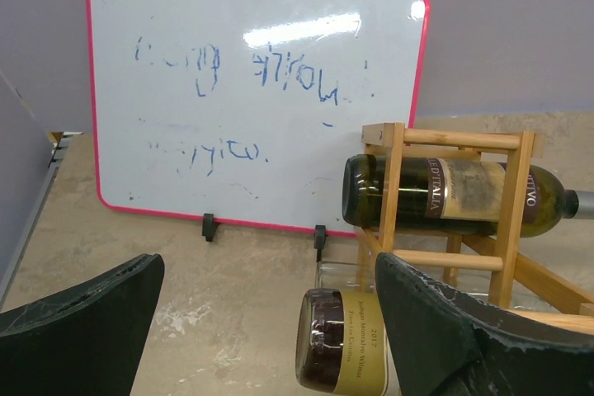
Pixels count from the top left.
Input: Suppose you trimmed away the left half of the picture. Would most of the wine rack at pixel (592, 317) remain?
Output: yes
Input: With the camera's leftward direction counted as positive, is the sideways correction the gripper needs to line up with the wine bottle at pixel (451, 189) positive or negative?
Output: negative
